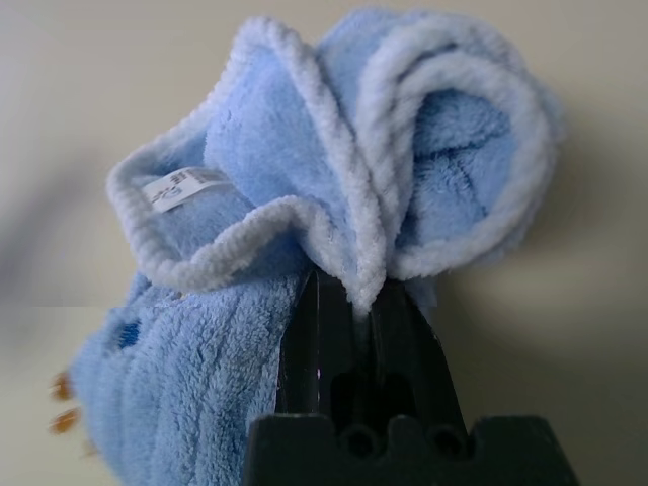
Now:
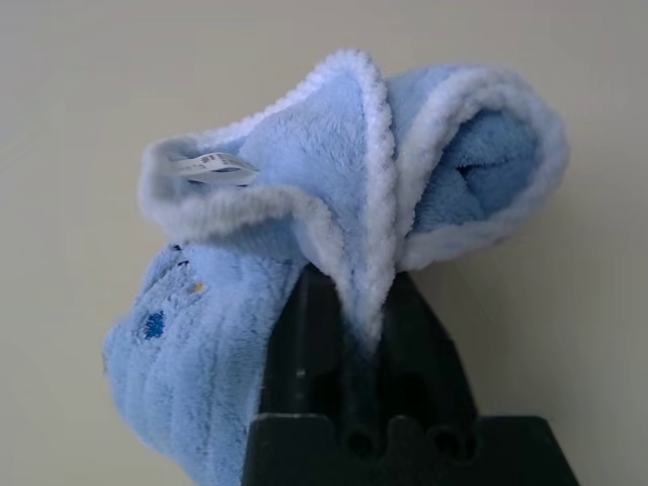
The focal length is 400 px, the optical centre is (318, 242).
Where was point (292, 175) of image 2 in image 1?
moved
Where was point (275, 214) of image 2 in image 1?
moved
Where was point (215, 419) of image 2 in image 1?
moved
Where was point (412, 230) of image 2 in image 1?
moved
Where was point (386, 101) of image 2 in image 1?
moved
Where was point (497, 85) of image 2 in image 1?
moved
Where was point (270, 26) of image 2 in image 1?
out of view
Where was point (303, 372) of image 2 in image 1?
on the gripper
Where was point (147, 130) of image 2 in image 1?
out of view
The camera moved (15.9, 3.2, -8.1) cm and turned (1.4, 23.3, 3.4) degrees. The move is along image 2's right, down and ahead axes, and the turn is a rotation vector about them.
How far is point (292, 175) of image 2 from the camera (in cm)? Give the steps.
Same point in image 1: it moved, so can't triangulate
Depth by eye ≈ 10.9 cm
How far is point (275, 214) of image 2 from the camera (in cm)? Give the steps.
Same point in image 1: it moved, so can't triangulate
Depth by eye ≈ 10.3 cm
